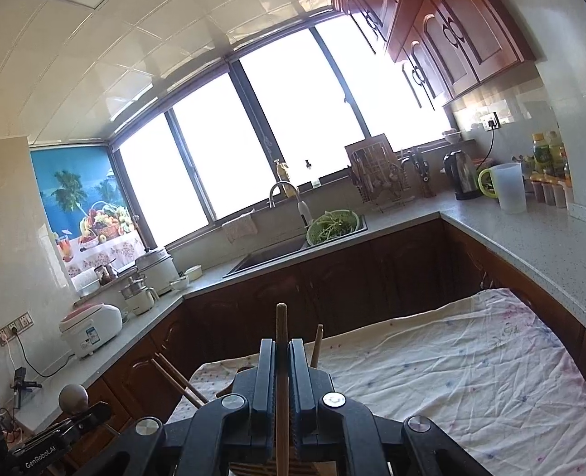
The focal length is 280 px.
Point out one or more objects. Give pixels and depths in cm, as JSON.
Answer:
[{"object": "rice cooker", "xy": [91, 328], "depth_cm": 101.7}]

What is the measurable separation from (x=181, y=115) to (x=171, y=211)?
824 mm

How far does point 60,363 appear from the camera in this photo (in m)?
0.991

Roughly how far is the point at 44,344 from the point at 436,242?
206.5 cm

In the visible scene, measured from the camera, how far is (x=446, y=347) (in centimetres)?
42.0

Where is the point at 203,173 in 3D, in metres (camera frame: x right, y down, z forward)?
(-0.698, -0.523, 2.105)

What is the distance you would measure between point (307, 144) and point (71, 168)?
1827 mm

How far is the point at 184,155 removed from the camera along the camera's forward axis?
2070 millimetres

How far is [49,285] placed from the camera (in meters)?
1.145

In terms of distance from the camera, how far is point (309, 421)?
2.65 inches

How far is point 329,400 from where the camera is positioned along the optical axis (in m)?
0.072

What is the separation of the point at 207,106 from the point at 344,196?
128.3cm

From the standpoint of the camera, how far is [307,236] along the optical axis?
1.538 m

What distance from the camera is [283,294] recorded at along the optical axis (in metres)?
1.359

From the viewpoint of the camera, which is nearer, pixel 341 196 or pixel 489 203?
pixel 489 203

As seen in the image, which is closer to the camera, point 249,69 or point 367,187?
point 367,187

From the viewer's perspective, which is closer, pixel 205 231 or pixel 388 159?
pixel 388 159

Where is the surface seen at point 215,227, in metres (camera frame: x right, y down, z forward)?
(-0.582, -0.084, 2.044)
